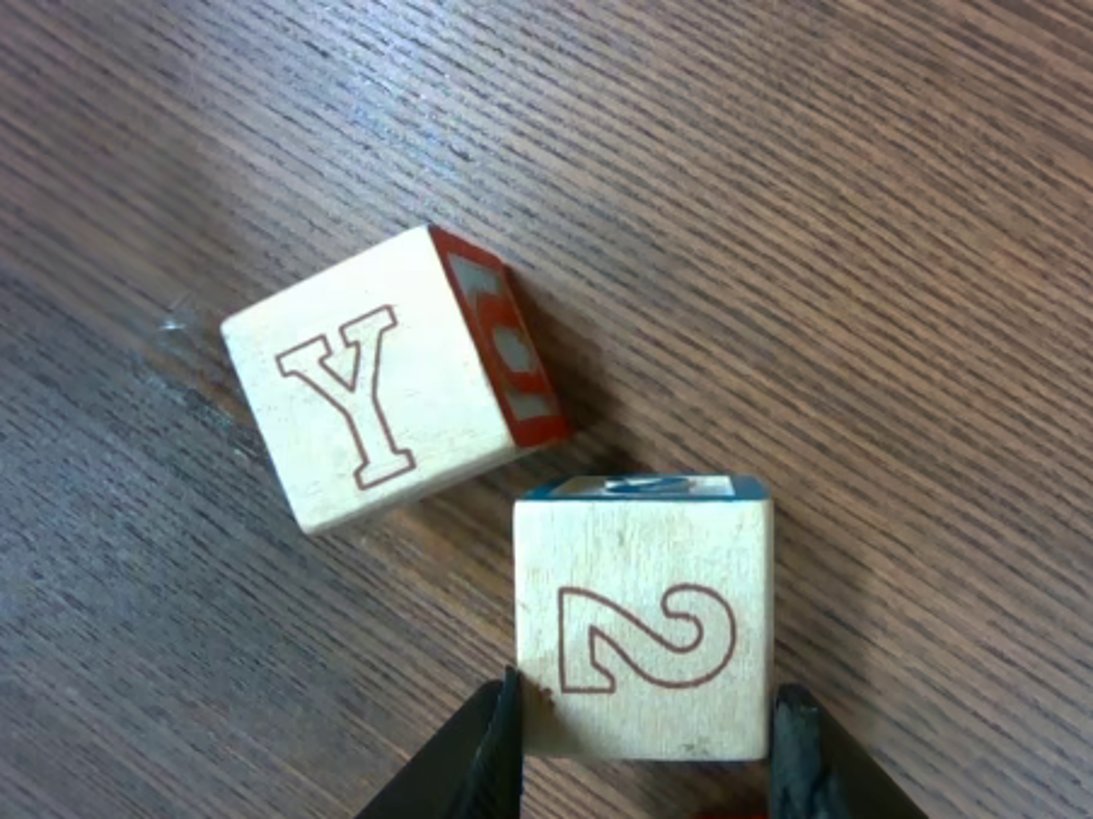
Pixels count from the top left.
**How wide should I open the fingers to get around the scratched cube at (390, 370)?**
1.4 in

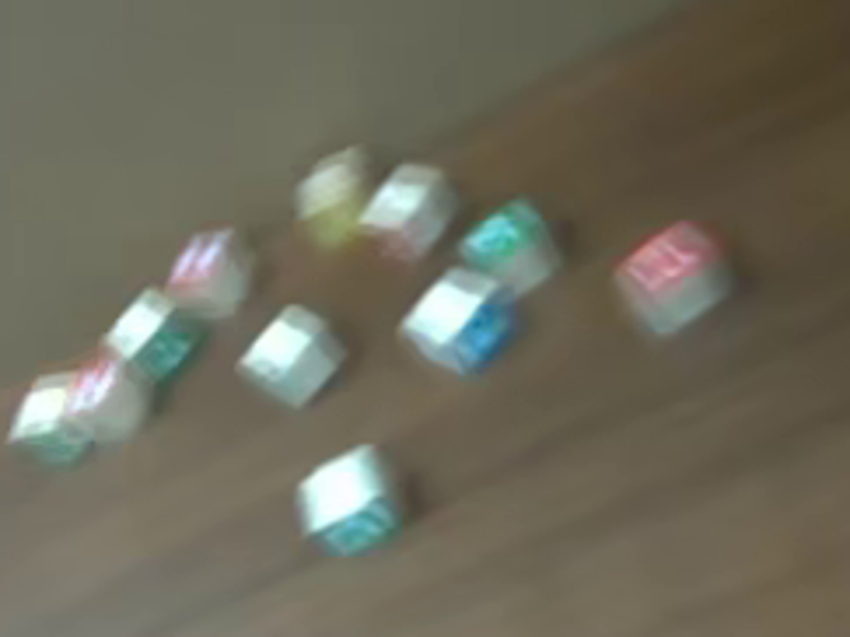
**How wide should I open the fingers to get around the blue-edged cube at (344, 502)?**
1.8 in

